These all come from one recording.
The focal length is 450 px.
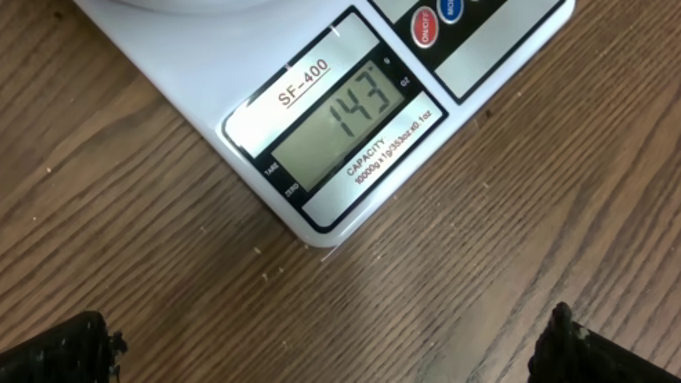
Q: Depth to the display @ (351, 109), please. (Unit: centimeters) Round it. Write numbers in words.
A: Seventeen centimetres
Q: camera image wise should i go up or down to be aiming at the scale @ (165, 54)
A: Up
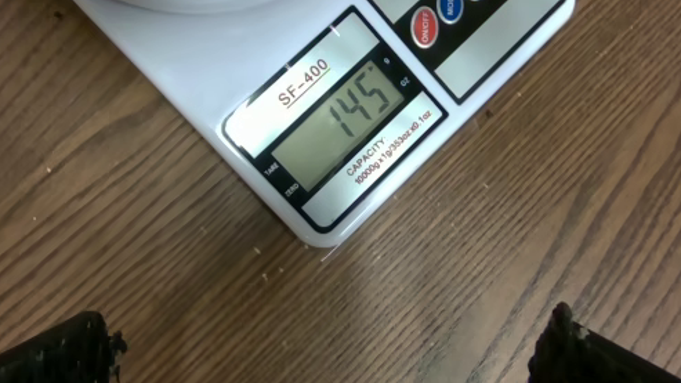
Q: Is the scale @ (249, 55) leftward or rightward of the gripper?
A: Left
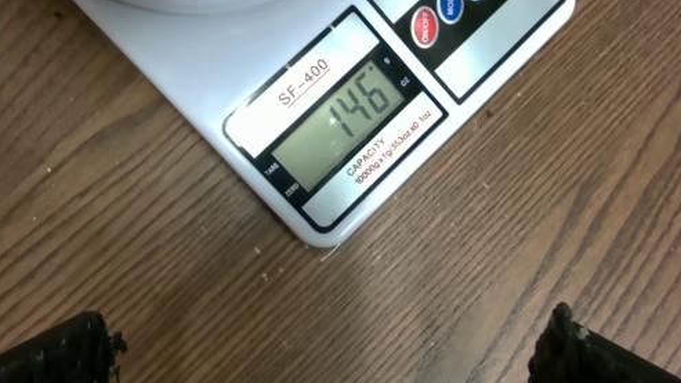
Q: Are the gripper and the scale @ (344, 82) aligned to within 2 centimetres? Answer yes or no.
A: No
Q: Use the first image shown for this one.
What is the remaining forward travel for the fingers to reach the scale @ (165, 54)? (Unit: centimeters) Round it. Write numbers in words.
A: Nine centimetres
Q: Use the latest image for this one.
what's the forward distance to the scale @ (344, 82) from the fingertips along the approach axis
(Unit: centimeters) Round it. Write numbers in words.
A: Ten centimetres
